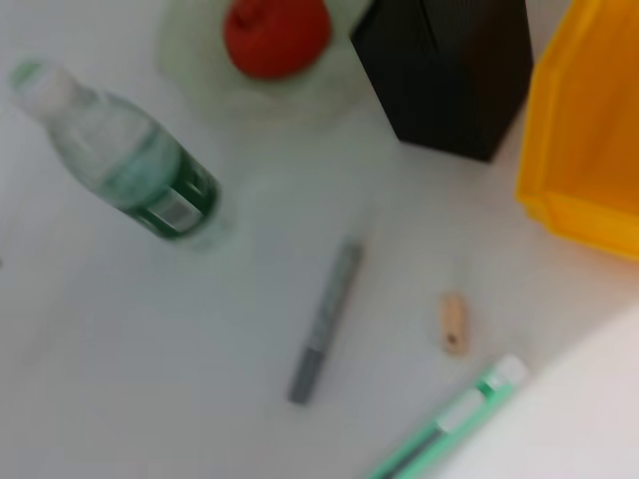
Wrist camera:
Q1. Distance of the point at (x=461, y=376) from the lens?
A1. around 337 mm

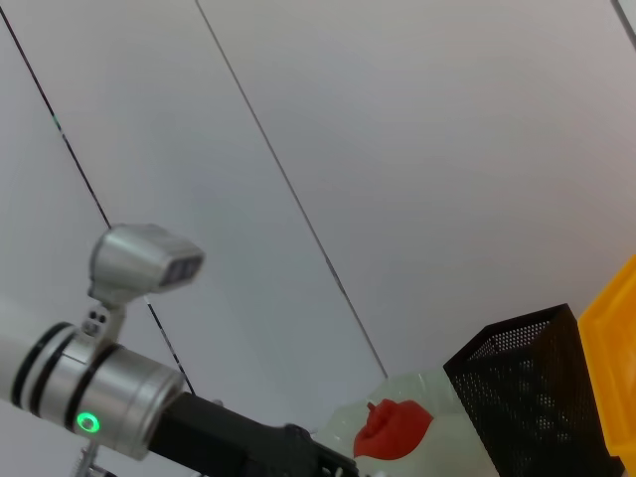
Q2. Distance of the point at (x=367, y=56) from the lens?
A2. around 640 mm

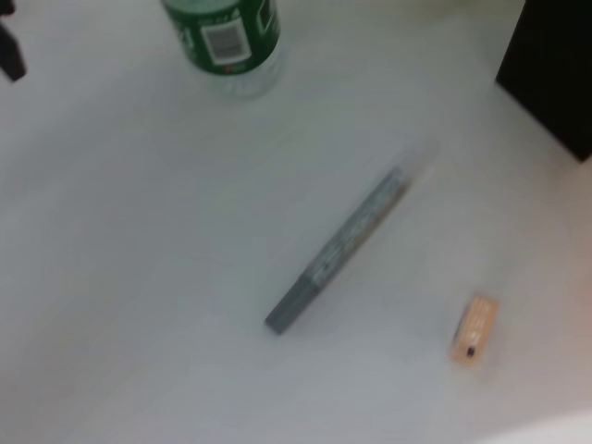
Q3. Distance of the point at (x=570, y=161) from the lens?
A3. around 317 mm

